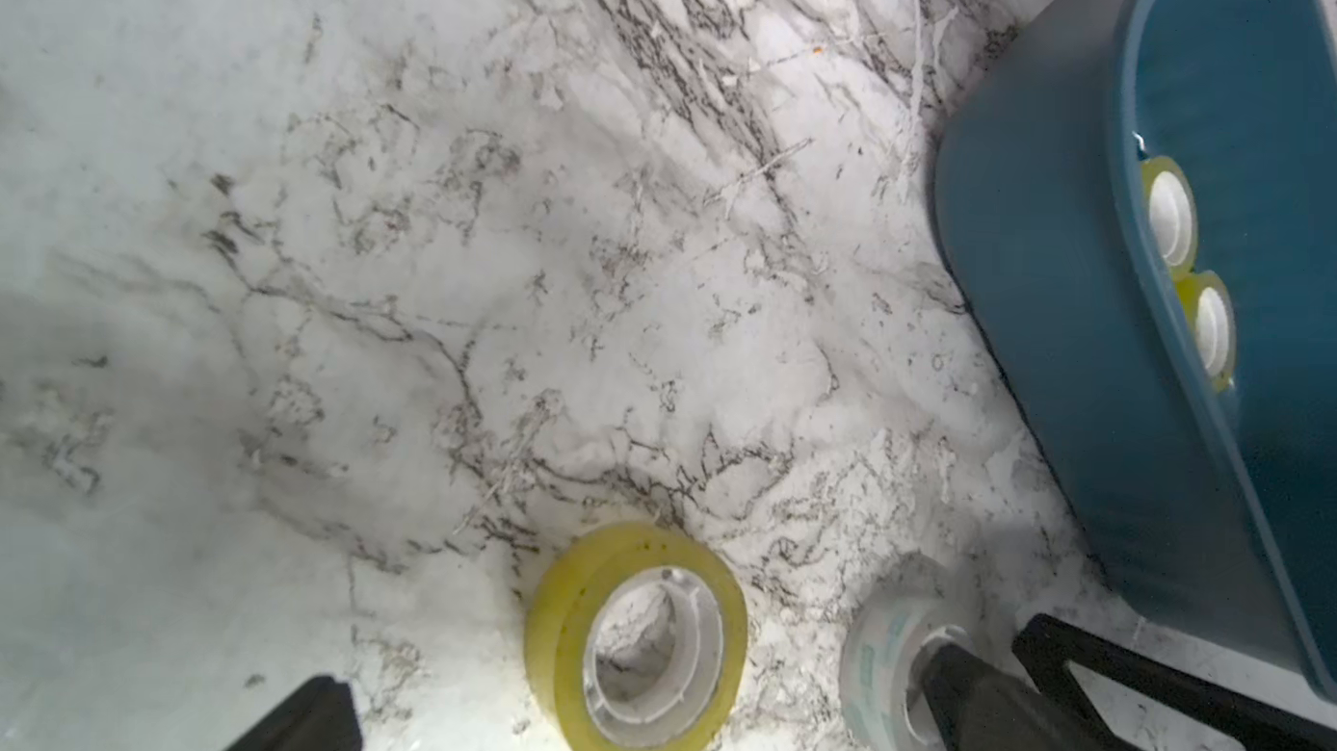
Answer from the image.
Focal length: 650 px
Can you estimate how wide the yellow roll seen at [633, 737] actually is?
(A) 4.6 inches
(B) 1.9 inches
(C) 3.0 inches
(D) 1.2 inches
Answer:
B
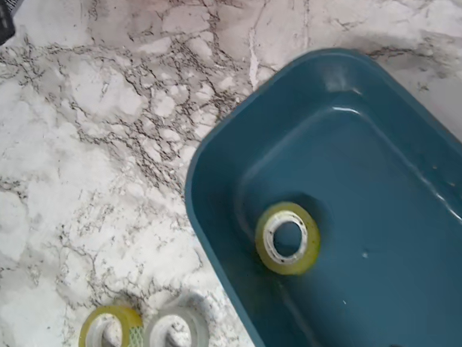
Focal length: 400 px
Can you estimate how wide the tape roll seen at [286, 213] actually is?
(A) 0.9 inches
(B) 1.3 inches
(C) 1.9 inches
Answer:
C
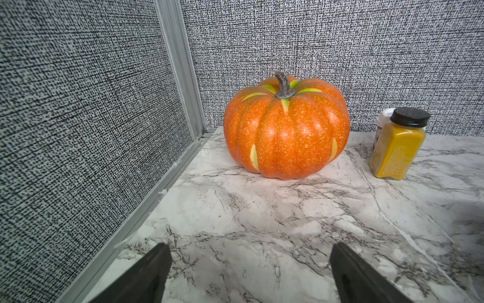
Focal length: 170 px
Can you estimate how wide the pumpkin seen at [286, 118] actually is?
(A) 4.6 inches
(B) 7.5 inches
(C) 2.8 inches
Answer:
B
